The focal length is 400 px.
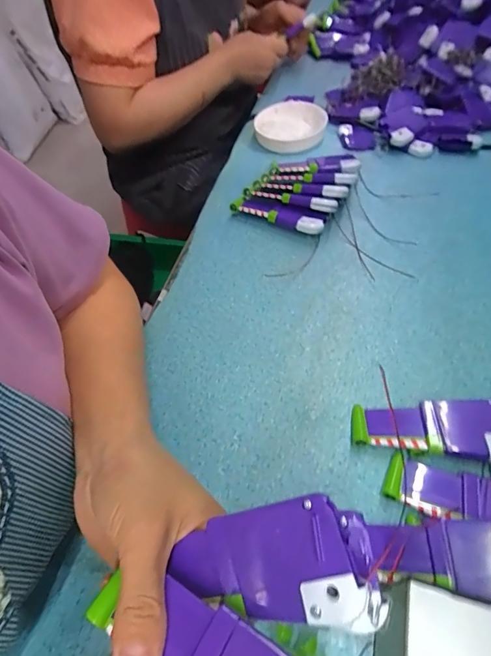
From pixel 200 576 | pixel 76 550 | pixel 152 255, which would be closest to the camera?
pixel 200 576

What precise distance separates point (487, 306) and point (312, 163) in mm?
292

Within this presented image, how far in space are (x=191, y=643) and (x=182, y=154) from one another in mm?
800

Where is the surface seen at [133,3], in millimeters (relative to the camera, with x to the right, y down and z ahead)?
(-155, -446, 547)

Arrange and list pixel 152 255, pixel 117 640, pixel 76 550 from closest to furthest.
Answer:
1. pixel 117 640
2. pixel 76 550
3. pixel 152 255

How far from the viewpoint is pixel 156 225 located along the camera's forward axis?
86.6 cm

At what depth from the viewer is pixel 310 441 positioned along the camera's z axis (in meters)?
0.328

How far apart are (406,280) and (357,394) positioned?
157mm

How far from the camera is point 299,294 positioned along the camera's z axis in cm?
42.8

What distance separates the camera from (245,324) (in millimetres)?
408

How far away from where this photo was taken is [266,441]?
13.04 inches

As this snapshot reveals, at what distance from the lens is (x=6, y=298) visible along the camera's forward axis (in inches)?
8.92

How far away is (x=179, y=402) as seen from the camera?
0.362 m

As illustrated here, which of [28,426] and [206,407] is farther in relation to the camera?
[206,407]

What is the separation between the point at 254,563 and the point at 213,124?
30.69 inches

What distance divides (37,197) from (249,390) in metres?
0.226

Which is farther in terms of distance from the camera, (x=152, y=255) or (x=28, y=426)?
(x=152, y=255)

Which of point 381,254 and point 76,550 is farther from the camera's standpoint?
point 381,254

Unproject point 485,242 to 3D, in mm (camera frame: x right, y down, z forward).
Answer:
(286, -102, 473)

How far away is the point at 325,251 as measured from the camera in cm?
46.1

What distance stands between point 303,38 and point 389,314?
1.916ft

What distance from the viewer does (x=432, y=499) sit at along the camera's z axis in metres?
0.286

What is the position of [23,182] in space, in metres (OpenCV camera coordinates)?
(-0.150, -0.098, 0.267)
